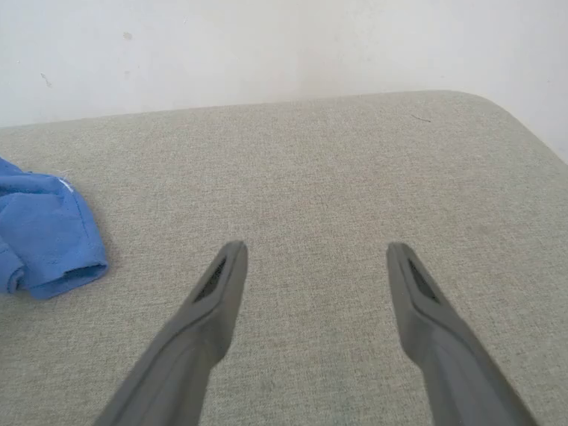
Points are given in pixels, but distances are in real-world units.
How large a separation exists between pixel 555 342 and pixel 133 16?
20.69 inches

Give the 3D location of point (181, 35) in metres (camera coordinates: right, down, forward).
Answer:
(-0.130, -0.225, 0.474)

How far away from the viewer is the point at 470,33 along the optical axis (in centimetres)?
48.6

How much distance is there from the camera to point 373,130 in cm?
35.1

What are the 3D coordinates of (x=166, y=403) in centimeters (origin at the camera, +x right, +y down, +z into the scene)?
(-2.1, 3.3, 6.6)

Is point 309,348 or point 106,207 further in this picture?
point 106,207

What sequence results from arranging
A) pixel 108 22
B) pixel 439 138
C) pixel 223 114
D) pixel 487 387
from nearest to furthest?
pixel 487 387 < pixel 439 138 < pixel 223 114 < pixel 108 22

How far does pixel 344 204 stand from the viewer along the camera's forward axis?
27.0 cm

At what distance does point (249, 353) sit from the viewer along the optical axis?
0.632 feet

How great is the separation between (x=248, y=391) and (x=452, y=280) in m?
0.13

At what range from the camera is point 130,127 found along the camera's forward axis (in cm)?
37.8

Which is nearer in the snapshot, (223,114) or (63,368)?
(63,368)

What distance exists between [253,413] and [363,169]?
0.650 ft

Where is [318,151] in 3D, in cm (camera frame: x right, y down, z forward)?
(3.0, -5.4, 32.4)

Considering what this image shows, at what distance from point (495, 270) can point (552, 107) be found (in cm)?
52.7

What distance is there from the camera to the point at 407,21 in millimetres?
473

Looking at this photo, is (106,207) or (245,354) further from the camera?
(106,207)

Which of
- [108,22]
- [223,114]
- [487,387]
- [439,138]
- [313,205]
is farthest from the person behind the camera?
[108,22]

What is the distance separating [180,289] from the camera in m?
0.22

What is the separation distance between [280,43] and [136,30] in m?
0.18

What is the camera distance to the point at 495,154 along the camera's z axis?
1.054 feet

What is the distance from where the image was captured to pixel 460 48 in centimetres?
50.1

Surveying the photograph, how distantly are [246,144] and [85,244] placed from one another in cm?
15.7
